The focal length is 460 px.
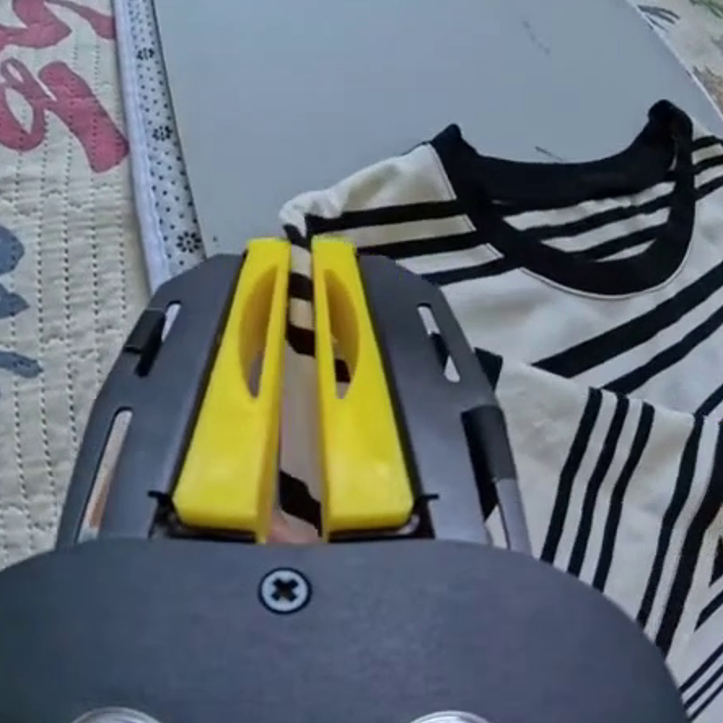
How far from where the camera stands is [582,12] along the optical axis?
0.384 metres

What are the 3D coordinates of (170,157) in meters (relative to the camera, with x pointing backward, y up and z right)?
(-0.246, 0.123, -0.119)

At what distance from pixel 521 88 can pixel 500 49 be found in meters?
0.047

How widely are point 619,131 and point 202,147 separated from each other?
35.6cm

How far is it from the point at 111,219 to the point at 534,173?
295 millimetres

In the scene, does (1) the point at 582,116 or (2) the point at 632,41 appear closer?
(1) the point at 582,116

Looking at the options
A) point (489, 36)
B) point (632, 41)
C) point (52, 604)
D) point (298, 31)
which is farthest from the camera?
point (632, 41)

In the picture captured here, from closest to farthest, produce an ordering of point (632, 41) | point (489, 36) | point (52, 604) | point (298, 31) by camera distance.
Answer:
point (52, 604) < point (298, 31) < point (489, 36) < point (632, 41)

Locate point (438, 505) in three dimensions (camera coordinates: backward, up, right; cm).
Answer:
(-7.2, -2.3, 1.2)

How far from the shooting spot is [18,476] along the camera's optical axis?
0.705 feet

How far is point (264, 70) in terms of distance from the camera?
26.7 centimetres

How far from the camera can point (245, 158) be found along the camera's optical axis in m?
0.250

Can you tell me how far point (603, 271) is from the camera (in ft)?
0.997

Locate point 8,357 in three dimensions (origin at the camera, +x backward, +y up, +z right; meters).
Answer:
(-0.220, -0.010, -0.203)

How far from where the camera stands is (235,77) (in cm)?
26.0

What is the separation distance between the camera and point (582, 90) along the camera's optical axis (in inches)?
13.51

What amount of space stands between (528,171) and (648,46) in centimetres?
33.9

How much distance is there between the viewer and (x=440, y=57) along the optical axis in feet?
1.006

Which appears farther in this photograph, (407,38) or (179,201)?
(407,38)

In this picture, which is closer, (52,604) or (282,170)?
(52,604)

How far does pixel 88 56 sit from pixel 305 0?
186 mm

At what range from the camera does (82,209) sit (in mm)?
242

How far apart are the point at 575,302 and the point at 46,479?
0.340m
